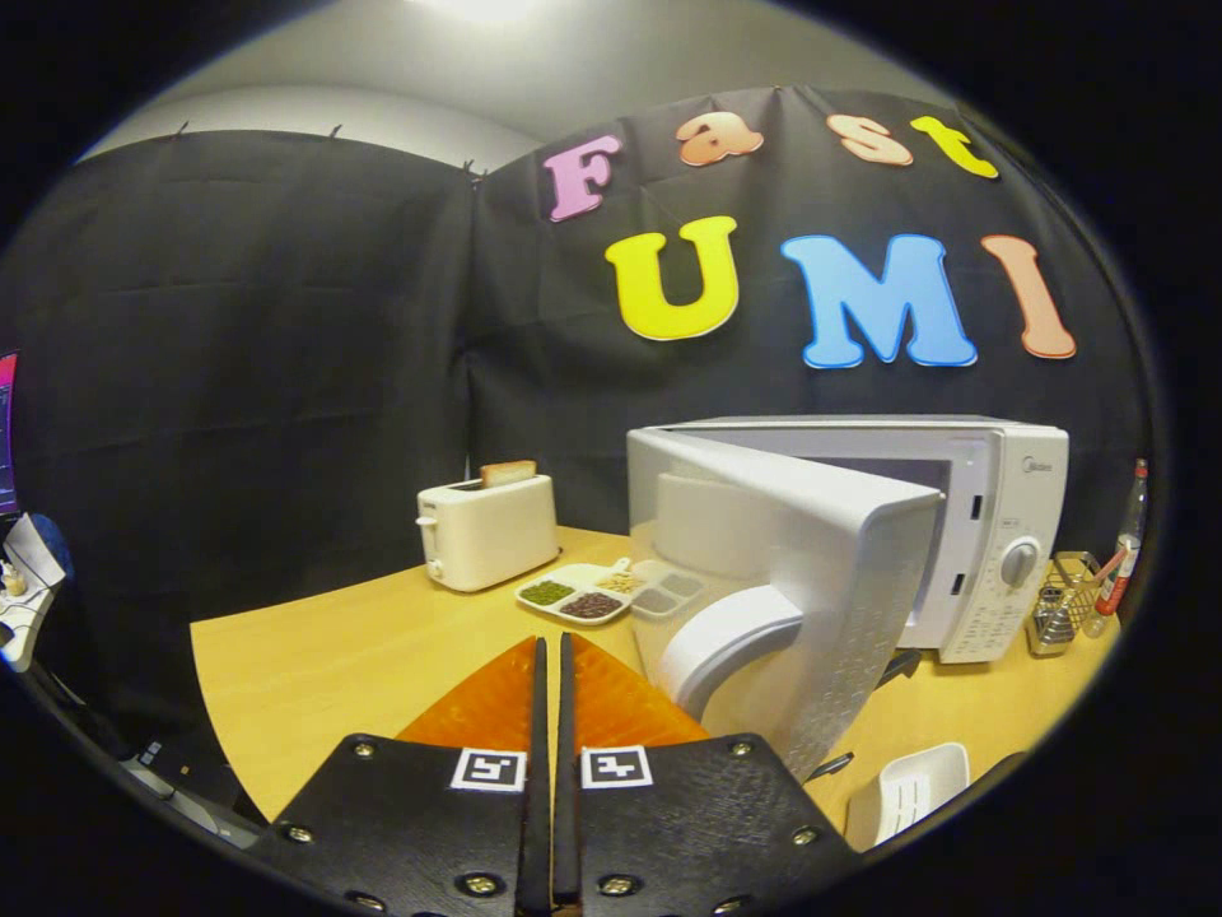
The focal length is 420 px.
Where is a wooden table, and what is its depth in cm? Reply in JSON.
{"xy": [330, 661], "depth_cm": 38.0}
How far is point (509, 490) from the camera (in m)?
0.61
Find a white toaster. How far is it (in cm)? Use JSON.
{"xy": [486, 529], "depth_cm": 58.1}
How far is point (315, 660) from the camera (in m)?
0.38
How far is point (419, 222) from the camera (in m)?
0.96
